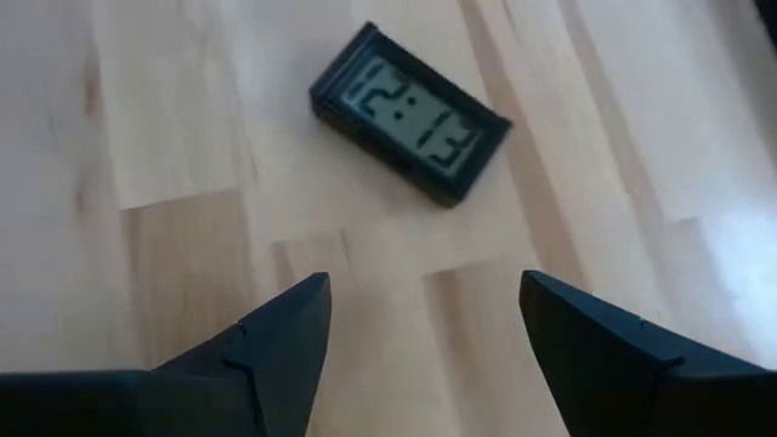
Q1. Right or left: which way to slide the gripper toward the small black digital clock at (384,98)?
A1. Confirmed: left.

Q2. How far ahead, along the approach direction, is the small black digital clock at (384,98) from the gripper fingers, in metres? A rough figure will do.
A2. It's 0.04 metres.

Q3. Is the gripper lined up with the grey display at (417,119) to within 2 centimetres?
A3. No.

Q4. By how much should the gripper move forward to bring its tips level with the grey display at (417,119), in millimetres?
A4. 39 millimetres forward.

